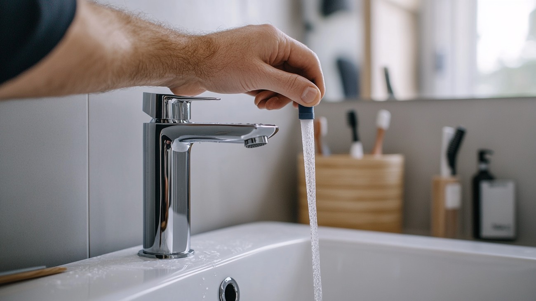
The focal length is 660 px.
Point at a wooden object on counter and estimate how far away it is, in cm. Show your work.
Location: (356, 191)
Endpoints: (299, 189), (402, 195)
Span in the image = √((402 − 299)² + (195 − 189)²) = 103 px
True span ≈ 16.0 cm
Distance = focal length × true span ÷ span in the image = 660 × 16.0 ÷ 103 = 102.5 cm
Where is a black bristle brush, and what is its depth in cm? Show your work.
Location: (355, 135)
Endpoints: (351, 110), (357, 158)
Span in the image = √((357 − 351)² + (158 − 110)²) = 48 px
True span ≈ 7.9 cm
Distance = focal length × true span ÷ span in the image = 660 × 7.9 ÷ 48 = 108.6 cm
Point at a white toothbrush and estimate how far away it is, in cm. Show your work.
Location: (381, 130)
Endpoints: (376, 155), (385, 110)
Span in the image = √((385 − 376)² + (155 − 110)²) = 46 px
True span ≈ 7.4 cm
Distance = focal length × true span ÷ span in the image = 660 × 7.4 ÷ 46 = 106.2 cm
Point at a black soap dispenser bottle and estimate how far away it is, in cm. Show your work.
Location: (477, 189)
Endpoints: (475, 237), (484, 149)
Span in the image = √((484 − 475)² + (237 − 149)²) = 88 px
True span ≈ 13.5 cm
Distance = focal length × true span ÷ span in the image = 660 × 13.5 ÷ 88 = 101.2 cm
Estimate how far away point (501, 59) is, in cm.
102.6
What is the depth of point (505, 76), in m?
1.020
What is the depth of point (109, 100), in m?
0.810
